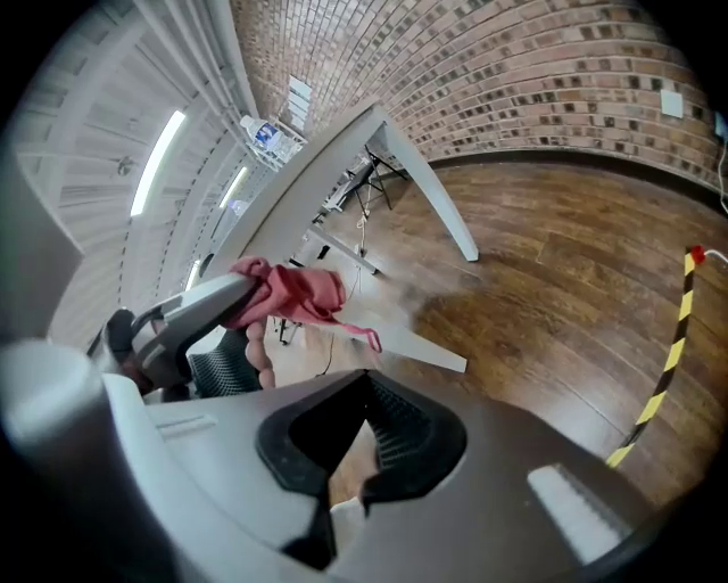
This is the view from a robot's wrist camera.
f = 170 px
<question>is the point at [514, 293] closer than 400 millimetres to the camera
Reply YES or NO.</question>
<answer>NO.</answer>
<question>500 millimetres — is the point at [485, 190] closer than that to the camera? Reply YES or NO.</question>
<answer>NO.</answer>
<question>what is distance between the point at [399, 265] and the point at [484, 269]
Reply in plain English.</question>
<answer>Best guess: 539 millimetres.</answer>
<question>closest to cam between the point at [484, 269] and the point at [424, 141]? Reply in plain English.</question>
<answer>Pretty sure it's the point at [484, 269].</answer>
<question>Depth estimate for the point at [399, 265], please. Reply in plain English.</question>
<answer>About 1120 millimetres.</answer>
<question>What's the depth of the point at [509, 300] in this frame? Reply in plain English.</question>
<answer>It's roughly 550 millimetres from the lens.</answer>
<question>Find the depth of the point at [457, 195]. Reply in plain English.</question>
<answer>It's about 1003 millimetres away.</answer>
